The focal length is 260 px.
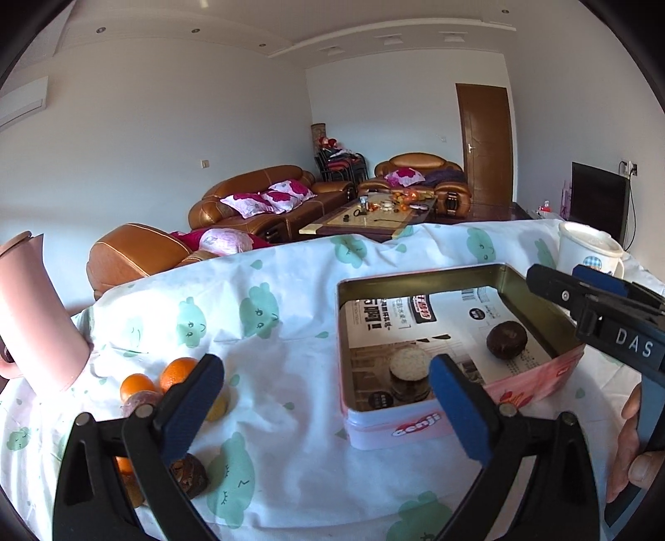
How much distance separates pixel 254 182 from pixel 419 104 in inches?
116.53

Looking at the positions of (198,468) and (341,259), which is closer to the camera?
(198,468)

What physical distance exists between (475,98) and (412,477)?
468.9cm

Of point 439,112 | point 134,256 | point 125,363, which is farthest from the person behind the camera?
point 439,112

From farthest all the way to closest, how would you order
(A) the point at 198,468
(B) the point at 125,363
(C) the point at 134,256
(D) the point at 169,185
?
1. (D) the point at 169,185
2. (C) the point at 134,256
3. (B) the point at 125,363
4. (A) the point at 198,468

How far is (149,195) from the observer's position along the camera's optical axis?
1880mm

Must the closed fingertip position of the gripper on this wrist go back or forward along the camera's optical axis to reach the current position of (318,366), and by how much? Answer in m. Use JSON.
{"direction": "forward", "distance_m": 0.088}

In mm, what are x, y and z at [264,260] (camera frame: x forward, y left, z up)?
(290, 71, 28)

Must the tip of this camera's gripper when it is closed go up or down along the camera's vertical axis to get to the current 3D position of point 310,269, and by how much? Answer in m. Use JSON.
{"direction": "up", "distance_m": 0.052}

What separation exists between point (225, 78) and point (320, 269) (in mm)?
3497

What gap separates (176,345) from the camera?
25.4 centimetres

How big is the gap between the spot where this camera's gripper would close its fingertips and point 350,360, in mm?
95

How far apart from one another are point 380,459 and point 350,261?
0.202m

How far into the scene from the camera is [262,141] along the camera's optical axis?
3.077 m

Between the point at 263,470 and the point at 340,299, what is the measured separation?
168 millimetres

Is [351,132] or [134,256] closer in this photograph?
[134,256]

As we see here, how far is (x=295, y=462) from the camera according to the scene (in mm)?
137

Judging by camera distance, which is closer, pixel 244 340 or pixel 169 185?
pixel 244 340

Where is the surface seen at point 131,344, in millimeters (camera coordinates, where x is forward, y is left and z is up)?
(255, 252, -78)

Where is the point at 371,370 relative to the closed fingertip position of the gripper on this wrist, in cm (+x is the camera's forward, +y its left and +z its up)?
(7.2, -4.0, -3.7)

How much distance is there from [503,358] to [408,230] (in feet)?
0.710

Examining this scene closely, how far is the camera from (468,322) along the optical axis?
231 millimetres

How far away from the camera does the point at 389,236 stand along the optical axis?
55.10 inches

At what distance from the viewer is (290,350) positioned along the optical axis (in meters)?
0.240

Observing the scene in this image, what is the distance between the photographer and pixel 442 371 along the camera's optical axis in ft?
0.310

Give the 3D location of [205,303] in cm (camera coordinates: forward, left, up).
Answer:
(27.1, 13.8, -2.2)

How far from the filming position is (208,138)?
7.632 feet
